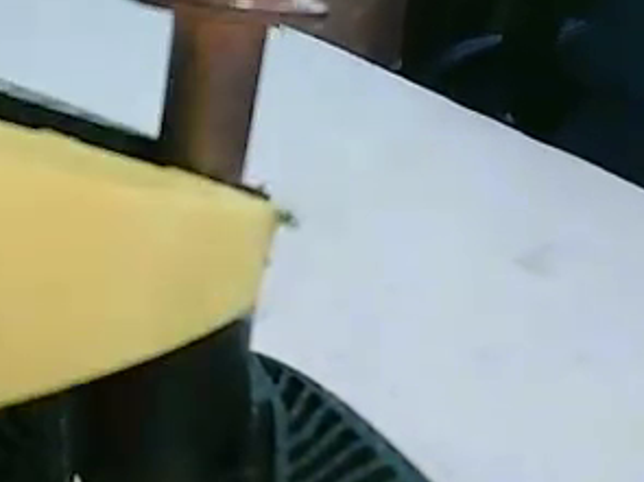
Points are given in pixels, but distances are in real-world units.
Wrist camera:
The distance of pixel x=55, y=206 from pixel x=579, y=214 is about 39.2cm.
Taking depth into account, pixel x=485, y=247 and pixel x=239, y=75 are 31.1cm apart.
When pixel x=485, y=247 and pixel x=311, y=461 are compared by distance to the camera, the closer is pixel x=311, y=461.
